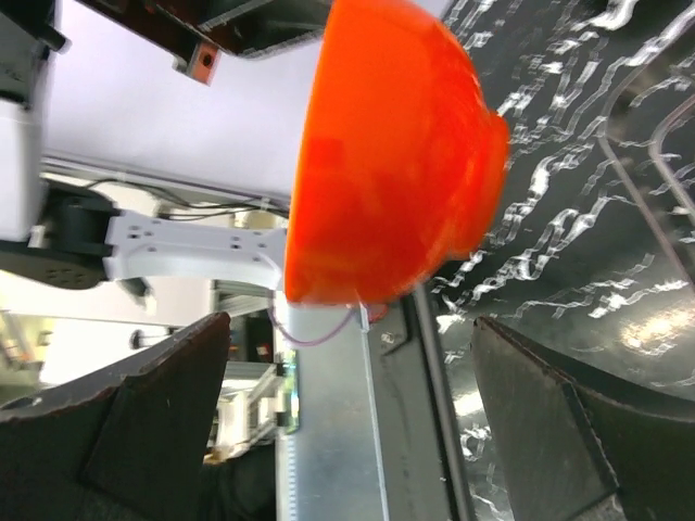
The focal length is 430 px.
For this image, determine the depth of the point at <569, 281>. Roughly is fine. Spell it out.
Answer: thirty-three centimetres
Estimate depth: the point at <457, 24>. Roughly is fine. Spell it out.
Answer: fifty-two centimetres
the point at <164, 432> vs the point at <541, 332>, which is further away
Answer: the point at <541, 332>
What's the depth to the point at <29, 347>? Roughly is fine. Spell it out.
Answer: three hundred eleven centimetres
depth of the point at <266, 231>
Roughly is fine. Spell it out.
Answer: fifty centimetres
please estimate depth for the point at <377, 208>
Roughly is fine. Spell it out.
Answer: eleven centimetres
